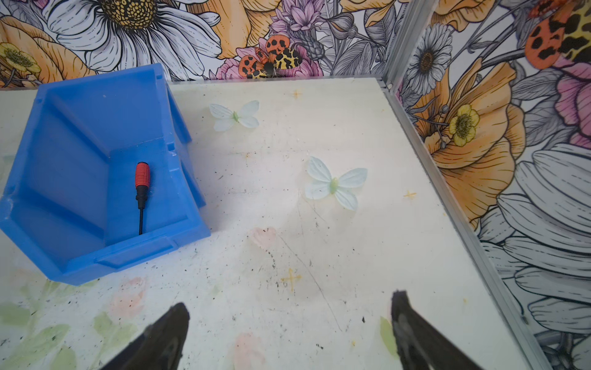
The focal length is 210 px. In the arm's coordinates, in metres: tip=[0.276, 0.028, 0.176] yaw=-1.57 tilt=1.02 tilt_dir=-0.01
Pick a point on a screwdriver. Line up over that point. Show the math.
Screwdriver: at (142, 168)
Where the gripper would land: (287, 323)
Error right in the image ≈ -0.226 m
Error up in the image ≈ 0.197 m
Image right, in the arm's axes = (cos(yaw), sin(yaw)) = (cos(-1.57), sin(-1.57)) = (0.001, -1.000)
Image up, in the arm's axes = (-sin(yaw), cos(yaw)) = (1.000, 0.001)
Move = error right × image right + error up × image up = -0.226 × (0.001, -1.000) + 0.197 × (1.000, 0.001) = (0.197, 0.226) m
Goal = tip + move = (0.276, 0.028) + (0.197, 0.226) = (0.473, 0.254) m
Length of the move = √(0.197² + 0.226²) = 0.300 m
Lined up before moving (within 0.02 m)? 0.300 ≥ 0.02, so no
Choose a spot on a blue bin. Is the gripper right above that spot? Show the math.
Blue bin: at (105, 122)
Where the gripper would land: (287, 323)
Error right in the image ≈ -0.286 m
Error up in the image ≈ 0.258 m
Image right, in the arm's axes = (cos(yaw), sin(yaw)) = (cos(-1.57), sin(-1.57)) = (0.001, -1.000)
Image up, in the arm's axes = (-sin(yaw), cos(yaw)) = (1.000, 0.001)
Move = error right × image right + error up × image up = -0.286 × (0.001, -1.000) + 0.258 × (1.000, 0.001) = (0.258, 0.286) m
Goal = tip + move = (0.276, 0.028) + (0.258, 0.286) = (0.534, 0.314) m
Length of the move = √(0.258² + 0.286²) = 0.385 m
Lined up (within 0.02 m)? 0.385 ≥ 0.02, so no
